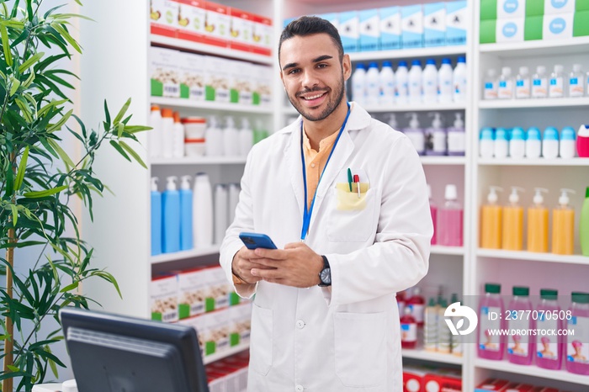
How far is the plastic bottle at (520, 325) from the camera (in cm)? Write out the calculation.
Edges: (522, 286), (519, 364)
True span ~ 38.5 cm
Span in the image = sqrt((522 - 519)**2 + (364 - 286)**2) = 78 px
Focal length ~ 660 px
Depth = focal length * true span / span in the image = 660 * 38.5 / 78 = 325.8 cm
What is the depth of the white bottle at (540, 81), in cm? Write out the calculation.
Edges: (539, 65), (539, 97)
True span ~ 15.3 cm
Span in the image = 97 - 65 = 32 px
Depth = focal length * true span / span in the image = 660 * 15.3 / 32 = 315.6 cm
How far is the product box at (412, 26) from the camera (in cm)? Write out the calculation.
Edges: (411, 5), (412, 48)
True span ~ 22.6 cm
Span in the image = sqrt((412 - 411)**2 + (48 - 5)**2) = 43 px
Depth = focal length * true span / span in the image = 660 * 22.6 / 43 = 346.9 cm
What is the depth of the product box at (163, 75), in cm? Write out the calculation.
Edges: (165, 48), (165, 96)
True span ~ 23.0 cm
Span in the image = 96 - 48 = 48 px
Depth = focal length * true span / span in the image = 660 * 23.0 / 48 = 316.2 cm
